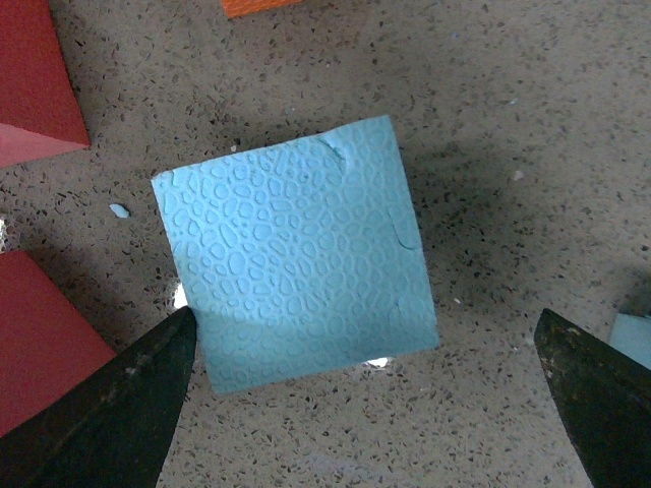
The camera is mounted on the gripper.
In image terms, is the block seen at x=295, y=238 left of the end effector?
Yes

